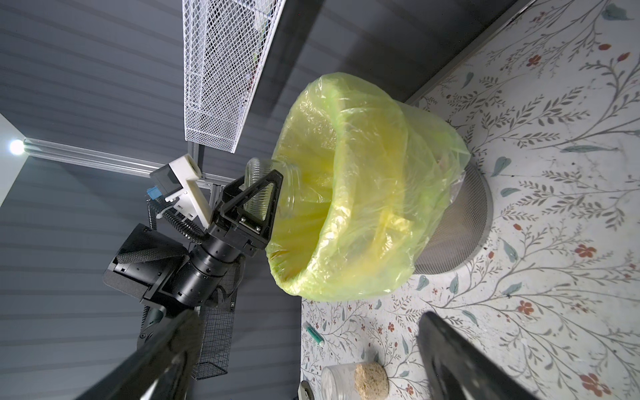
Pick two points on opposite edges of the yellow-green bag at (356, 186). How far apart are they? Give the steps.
Physical size: about 20.5 cm
Edges: (308, 298), (394, 100)
Apparent size = sqrt((394 - 308)^2 + (298 - 100)^2) = 216 px
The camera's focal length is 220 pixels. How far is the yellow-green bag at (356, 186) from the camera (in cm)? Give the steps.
Depth = focal length * physical size / apparent size = 220 * 20.5 / 216 = 20.9 cm
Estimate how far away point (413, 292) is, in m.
0.44
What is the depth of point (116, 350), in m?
0.64
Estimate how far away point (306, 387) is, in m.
0.71
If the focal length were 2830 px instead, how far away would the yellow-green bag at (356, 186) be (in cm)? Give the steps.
Depth = focal length * physical size / apparent size = 2830 * 20.5 / 216 = 268.6 cm
